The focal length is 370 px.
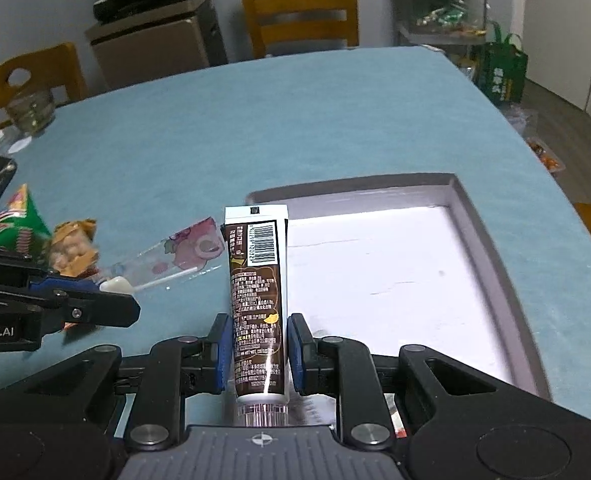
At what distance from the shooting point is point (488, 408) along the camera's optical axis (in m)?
0.061

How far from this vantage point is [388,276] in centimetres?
28.1

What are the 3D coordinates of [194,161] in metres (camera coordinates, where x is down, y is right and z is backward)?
(-0.095, -0.121, -0.430)

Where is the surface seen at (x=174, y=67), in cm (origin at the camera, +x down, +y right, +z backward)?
(-57.0, -39.1, -108.6)

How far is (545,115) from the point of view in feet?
5.346

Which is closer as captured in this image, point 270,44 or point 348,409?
point 348,409

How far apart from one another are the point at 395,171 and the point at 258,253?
0.270m

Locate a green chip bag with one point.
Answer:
(18,226)

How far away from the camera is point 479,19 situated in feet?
3.564

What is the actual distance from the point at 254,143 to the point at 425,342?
30.6 centimetres

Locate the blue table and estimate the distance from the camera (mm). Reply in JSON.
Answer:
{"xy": [304, 116], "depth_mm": 471}

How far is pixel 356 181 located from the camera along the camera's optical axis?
31.4 centimetres

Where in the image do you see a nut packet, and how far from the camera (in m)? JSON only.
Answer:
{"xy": [74, 247], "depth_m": 0.296}

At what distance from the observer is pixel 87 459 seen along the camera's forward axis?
44mm

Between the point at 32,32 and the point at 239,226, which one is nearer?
the point at 239,226

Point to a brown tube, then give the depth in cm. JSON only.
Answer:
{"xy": [258, 286], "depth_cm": 13.5}

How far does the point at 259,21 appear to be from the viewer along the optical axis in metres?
1.165

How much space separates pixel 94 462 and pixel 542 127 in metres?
2.095

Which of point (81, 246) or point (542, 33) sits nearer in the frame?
point (81, 246)

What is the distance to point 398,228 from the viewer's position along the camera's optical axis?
31.2cm

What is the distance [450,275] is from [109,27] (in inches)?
48.98
